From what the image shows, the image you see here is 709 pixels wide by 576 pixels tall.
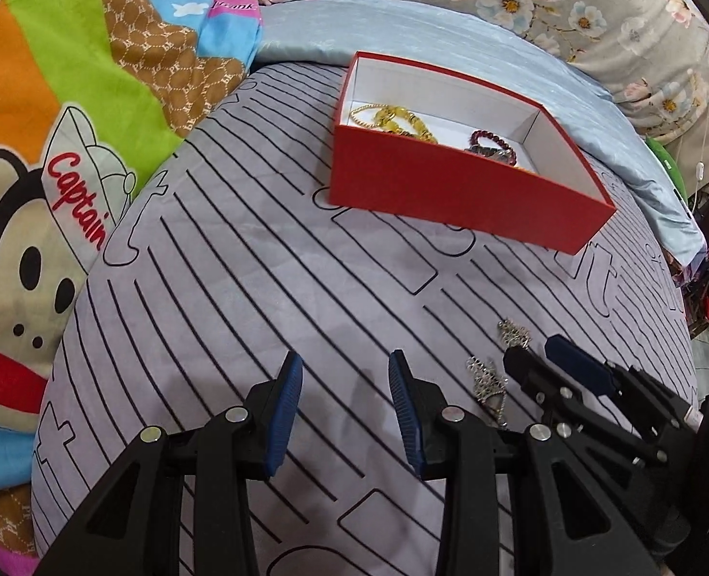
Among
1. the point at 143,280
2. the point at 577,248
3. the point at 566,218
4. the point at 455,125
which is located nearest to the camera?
the point at 143,280

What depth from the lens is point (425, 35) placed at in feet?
1.431

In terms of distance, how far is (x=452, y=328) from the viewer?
6.73 inches

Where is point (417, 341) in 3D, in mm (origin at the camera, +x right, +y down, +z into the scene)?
(36, 30, 164)

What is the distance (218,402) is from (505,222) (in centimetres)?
22.0

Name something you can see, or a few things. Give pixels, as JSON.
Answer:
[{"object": "bright cartoon monkey blanket", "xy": [54, 159]}, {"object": "chain", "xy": [486, 379]}]

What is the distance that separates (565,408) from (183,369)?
184 mm

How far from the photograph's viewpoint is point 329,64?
0.337 metres

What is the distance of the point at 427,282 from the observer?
183 mm

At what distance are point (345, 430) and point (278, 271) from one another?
0.097 m

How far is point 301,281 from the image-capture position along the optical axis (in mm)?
171

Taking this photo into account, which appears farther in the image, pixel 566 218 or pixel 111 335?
pixel 566 218

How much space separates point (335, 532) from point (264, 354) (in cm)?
10.1

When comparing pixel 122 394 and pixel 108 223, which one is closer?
pixel 122 394

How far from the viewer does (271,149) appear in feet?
0.738

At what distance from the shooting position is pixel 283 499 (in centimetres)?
11.4

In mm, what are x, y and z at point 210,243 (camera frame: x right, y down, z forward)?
(-92, -28, 173)

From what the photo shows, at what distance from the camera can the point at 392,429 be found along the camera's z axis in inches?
5.47
